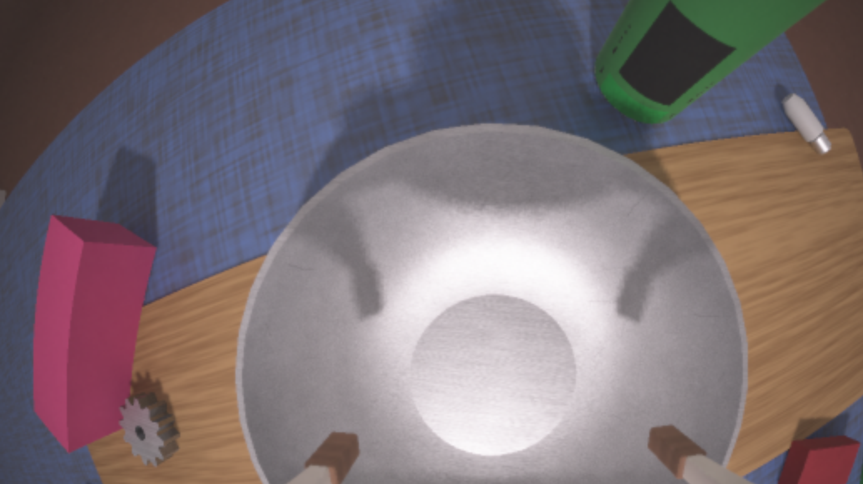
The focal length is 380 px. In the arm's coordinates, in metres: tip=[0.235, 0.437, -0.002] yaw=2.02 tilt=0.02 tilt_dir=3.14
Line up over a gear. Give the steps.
Gear: at (154, 428)
Going straight down, the gripper lands at: (496, 396)
Gap right in the image ≈ -0.199 m
Gap up in the image ≈ -0.028 m
Image right, in the arm's axes = (cos(yaw), sin(yaw)) = (cos(2.02), sin(2.02)) = (-0.434, 0.901)
Image up, in the arm's axes = (-sin(yaw), cos(yaw)) = (-0.901, -0.434)
Move = gap right * image right + gap up * image up = -0.199 * (-0.434, 0.901) + (-0.028) * (-0.901, -0.434) = (0.112, -0.167) m
New position = tip + move = (0.235, 0.437) + (0.112, -0.167) = (0.347, 0.270) m
Distance to move = sqrt(0.112^2 + (-0.167)^2) = 0.201 m
Already lined up (within 0.02 m)? 0.201 >= 0.02, so no
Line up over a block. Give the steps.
Block: at (87, 326)
Going straight down, the gripper lands at: (496, 396)
Gap right in the image ≈ -0.219 m
Gap up in the image ≈ 0.034 m
Image right, in the arm's axes = (cos(yaw), sin(yaw)) = (cos(2.02), sin(2.02)) = (-0.434, 0.901)
Image up, in the arm's axes = (-sin(yaw), cos(yaw)) = (-0.901, -0.434)
Move = gap right * image right + gap up * image up = -0.219 * (-0.434, 0.901) + 0.034 * (-0.901, -0.434) = (0.064, -0.212) m
New position = tip + move = (0.235, 0.437) + (0.064, -0.212) = (0.299, 0.225) m
Distance to move = sqrt(0.064^2 + (-0.212)^2) = 0.221 m
Already lined up (within 0.02 m)? 0.221 >= 0.02, so no
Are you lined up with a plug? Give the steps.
Plug: at (807, 122)
Going straight down, the gripper lands at: (496, 396)
Gap right in the image ≈ 0.198 m
Gap up in the image ≈ 0.155 m
Image right, in the arm's axes = (cos(yaw), sin(yaw)) = (cos(2.02), sin(2.02)) = (-0.434, 0.901)
Image up, in the arm's axes = (-sin(yaw), cos(yaw)) = (-0.901, -0.434)
Move = gap right * image right + gap up * image up = 0.198 * (-0.434, 0.901) + 0.155 * (-0.901, -0.434) = (-0.226, 0.111) m
New position = tip + move = (0.235, 0.437) + (-0.226, 0.111) = (0.009, 0.548) m
Distance to move = sqrt((-0.226)^2 + 0.111^2) = 0.252 m
Lined up (within 0.02 m)? 0.252 >= 0.02, so no
